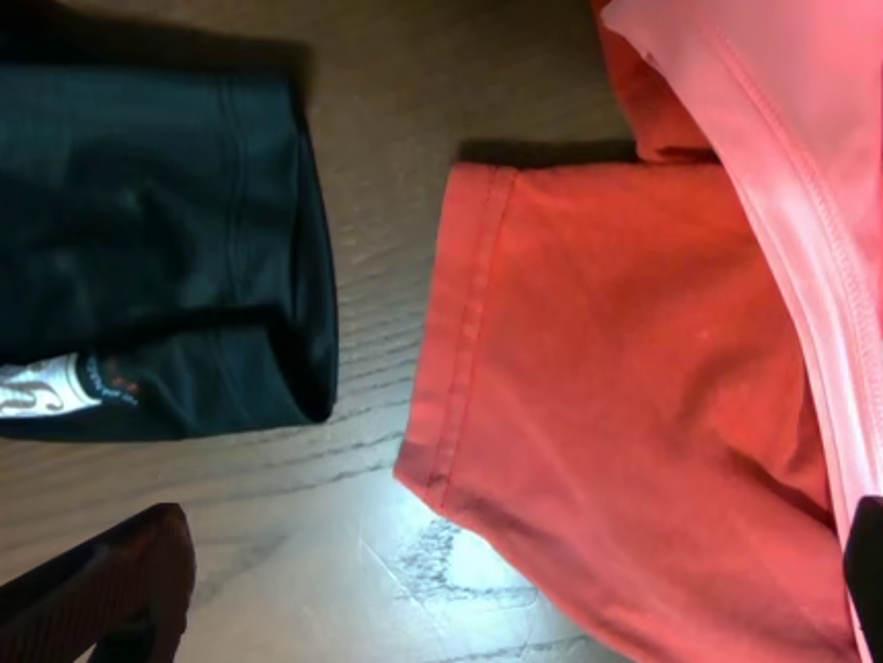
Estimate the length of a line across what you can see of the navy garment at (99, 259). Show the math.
Actual size ≈ 12.0 cm
Endpoints: (99, 66), (99, 438)
Apparent size = 438 − 66 = 372 px
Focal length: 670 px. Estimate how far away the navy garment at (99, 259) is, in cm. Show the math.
Distance from the camera = focal length × actual size / apparent size = 670 × 12.0 / 372 = 21.6 cm
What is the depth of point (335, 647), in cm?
24.0
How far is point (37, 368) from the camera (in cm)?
21.9
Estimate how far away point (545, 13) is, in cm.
19.5
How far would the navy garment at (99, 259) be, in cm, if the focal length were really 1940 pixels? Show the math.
Distance from the camera = focal length × actual size / apparent size = 1940 × 12.0 / 372 = 62.6 cm
